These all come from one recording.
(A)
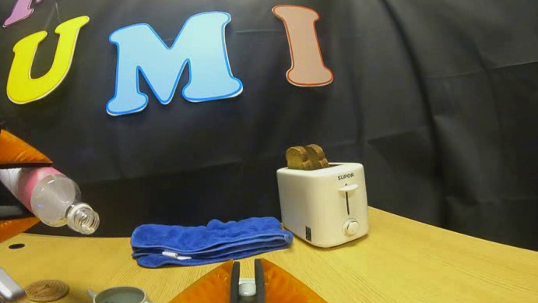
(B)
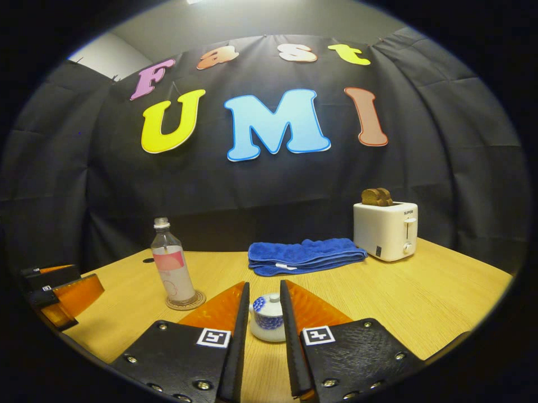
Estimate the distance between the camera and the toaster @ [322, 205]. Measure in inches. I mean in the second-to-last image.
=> 16.5in
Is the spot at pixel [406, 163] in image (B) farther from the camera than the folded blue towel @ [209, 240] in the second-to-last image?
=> yes
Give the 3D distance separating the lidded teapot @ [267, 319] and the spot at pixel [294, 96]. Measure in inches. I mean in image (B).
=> 32.0in
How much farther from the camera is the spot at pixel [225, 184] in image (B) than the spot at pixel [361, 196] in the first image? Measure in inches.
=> 8.8in
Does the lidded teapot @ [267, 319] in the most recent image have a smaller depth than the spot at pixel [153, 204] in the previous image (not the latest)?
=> yes
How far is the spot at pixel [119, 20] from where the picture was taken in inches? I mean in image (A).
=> 23.8in
